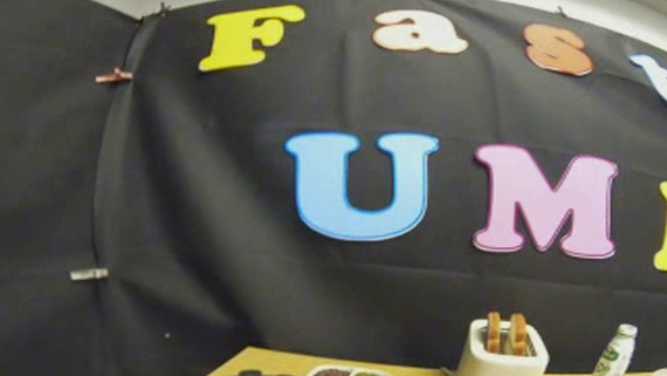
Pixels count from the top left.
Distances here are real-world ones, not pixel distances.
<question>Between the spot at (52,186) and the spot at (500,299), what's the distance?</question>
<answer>The distance is about 45.4 in.</answer>
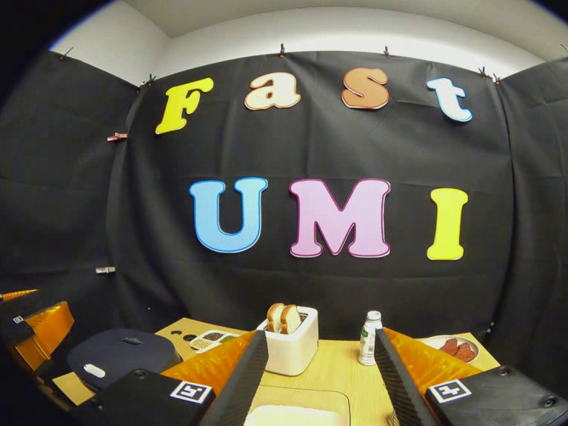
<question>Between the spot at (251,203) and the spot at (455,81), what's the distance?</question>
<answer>The distance is about 48.7 in.</answer>
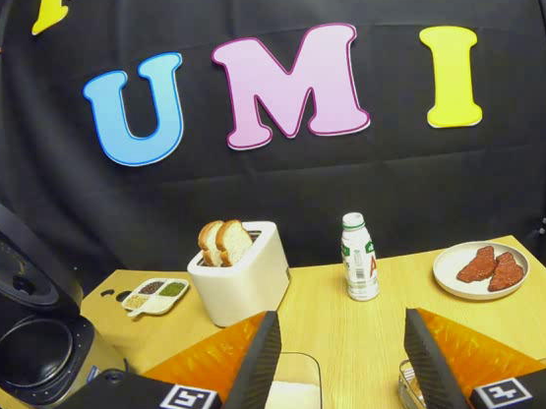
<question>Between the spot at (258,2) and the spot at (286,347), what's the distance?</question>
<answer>The distance is about 35.6 in.</answer>
